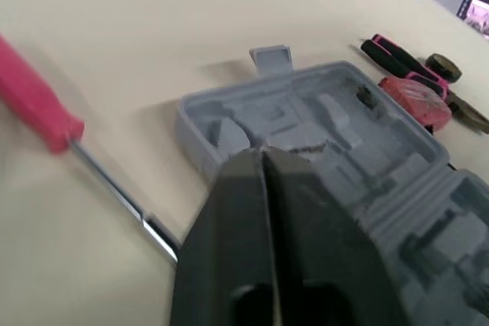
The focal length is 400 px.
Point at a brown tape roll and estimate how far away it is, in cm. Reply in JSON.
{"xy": [443, 64], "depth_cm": 43.6}
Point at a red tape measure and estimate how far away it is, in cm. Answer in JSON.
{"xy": [416, 101], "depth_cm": 35.4}
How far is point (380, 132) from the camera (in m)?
0.30
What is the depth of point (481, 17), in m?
0.96
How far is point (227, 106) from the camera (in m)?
0.24
